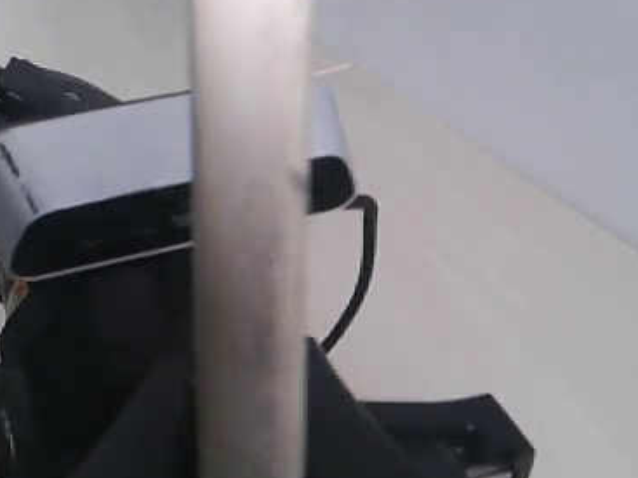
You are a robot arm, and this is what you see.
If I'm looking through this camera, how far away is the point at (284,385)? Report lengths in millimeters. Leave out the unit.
81
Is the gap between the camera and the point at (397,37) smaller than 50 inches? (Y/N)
Y.
